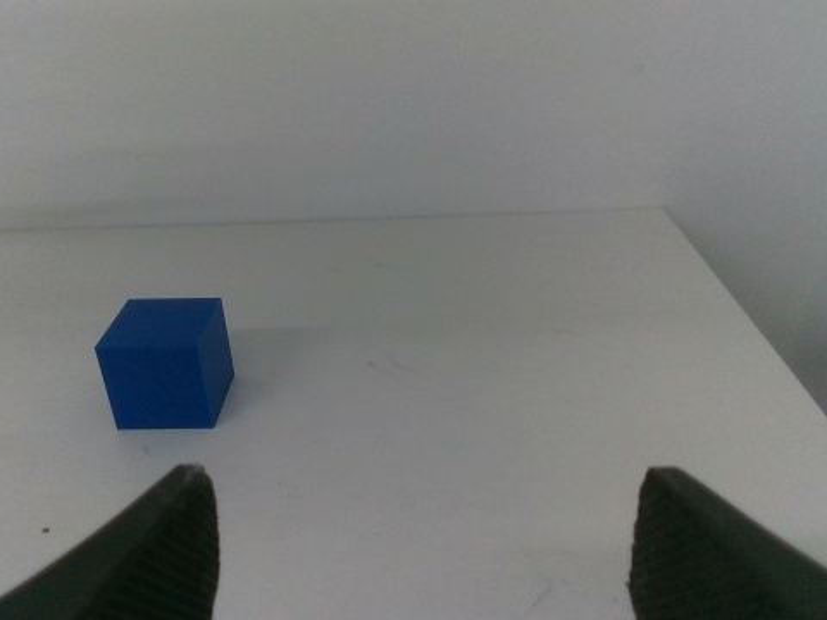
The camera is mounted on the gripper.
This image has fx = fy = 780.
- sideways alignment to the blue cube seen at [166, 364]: Left by 12 cm
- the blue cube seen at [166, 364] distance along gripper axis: 26 cm
